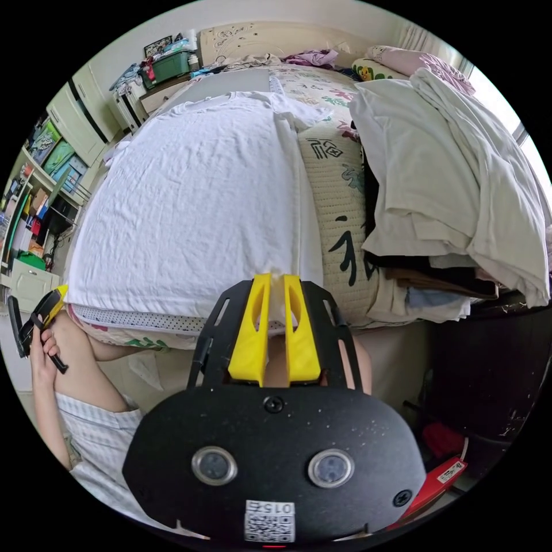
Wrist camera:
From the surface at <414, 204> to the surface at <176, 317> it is 14.9 inches.
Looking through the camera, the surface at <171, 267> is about 8.6 inches away.
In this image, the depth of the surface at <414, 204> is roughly 5.7 inches.
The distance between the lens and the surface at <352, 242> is 10.0 inches.
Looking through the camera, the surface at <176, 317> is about 9.0 inches away.
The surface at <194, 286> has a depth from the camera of 8.5 inches.
